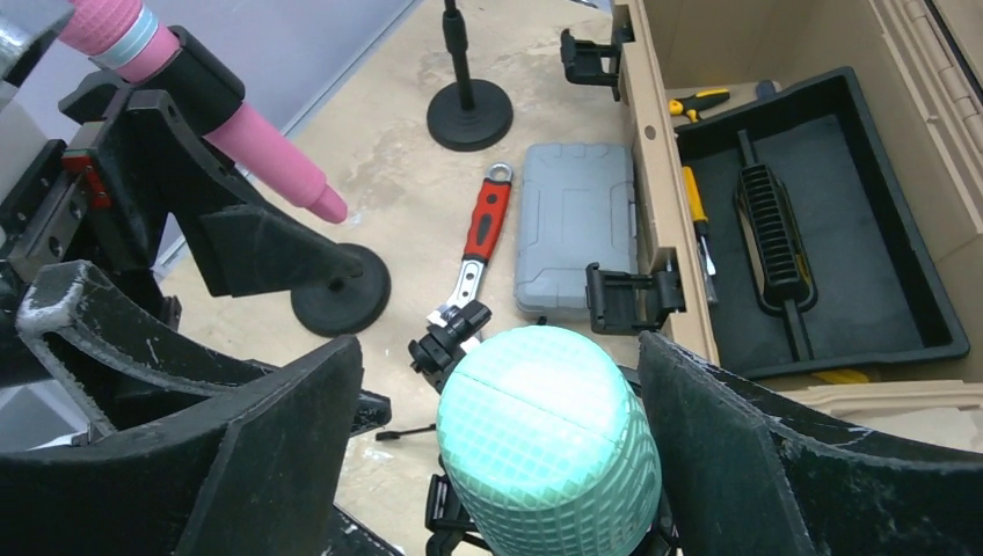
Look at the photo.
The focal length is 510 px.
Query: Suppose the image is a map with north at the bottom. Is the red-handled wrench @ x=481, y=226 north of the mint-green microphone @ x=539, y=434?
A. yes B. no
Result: B
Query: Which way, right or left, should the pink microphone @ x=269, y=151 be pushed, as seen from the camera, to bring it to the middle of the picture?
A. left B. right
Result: B
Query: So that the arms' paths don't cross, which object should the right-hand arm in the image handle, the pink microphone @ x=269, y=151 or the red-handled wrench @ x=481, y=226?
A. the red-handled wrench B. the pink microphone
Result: A
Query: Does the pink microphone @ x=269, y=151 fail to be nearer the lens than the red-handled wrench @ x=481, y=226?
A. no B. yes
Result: A
